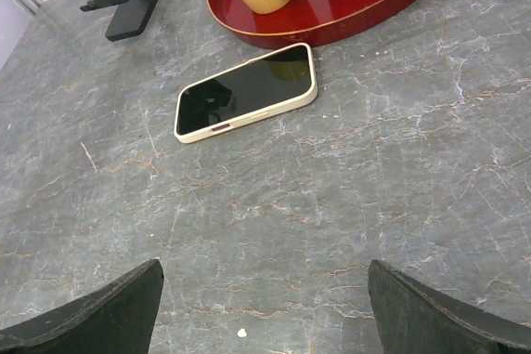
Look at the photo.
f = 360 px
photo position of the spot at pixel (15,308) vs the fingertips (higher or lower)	lower
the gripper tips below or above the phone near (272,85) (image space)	below
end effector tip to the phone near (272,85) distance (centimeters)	24.6
